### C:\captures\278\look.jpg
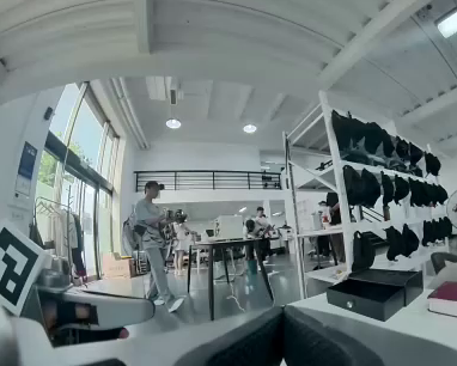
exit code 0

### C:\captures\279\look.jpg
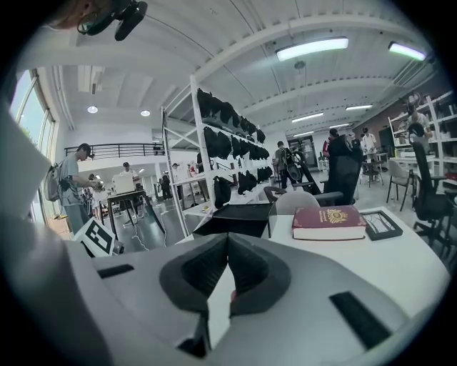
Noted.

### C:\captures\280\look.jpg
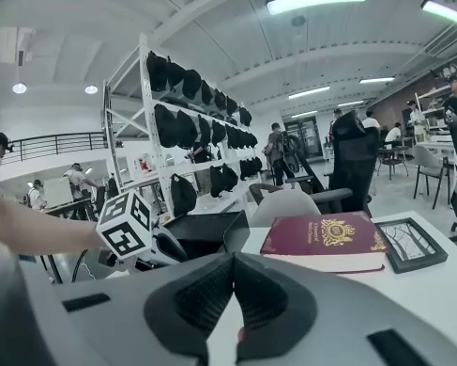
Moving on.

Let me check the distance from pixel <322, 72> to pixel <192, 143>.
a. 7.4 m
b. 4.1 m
b.
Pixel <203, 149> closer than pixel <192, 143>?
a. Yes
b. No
b.
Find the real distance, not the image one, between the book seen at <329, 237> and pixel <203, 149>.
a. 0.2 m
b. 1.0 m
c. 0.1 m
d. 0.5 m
b.
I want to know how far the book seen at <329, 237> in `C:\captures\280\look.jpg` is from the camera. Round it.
0.2 m.
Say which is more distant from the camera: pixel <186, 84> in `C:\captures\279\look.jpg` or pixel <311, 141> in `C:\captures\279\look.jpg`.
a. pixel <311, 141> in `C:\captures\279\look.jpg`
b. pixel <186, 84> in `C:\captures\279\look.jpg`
a.
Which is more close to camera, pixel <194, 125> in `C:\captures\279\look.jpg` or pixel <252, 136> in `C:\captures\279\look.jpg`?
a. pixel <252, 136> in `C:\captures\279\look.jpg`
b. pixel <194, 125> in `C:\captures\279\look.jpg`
b.
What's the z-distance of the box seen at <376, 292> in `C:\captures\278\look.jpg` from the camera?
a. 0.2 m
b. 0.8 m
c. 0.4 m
c.
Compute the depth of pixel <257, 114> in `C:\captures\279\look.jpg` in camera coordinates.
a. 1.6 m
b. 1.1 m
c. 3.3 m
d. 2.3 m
c.
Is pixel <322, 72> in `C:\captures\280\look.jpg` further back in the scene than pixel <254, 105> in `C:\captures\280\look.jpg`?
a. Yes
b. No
b.
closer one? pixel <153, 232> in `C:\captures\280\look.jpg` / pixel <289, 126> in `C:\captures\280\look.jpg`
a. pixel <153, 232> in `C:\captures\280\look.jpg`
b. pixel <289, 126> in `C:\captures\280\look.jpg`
a.
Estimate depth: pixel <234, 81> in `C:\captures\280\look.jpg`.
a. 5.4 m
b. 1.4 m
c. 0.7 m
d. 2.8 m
d.
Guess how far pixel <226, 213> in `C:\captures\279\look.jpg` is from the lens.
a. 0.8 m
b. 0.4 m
b.
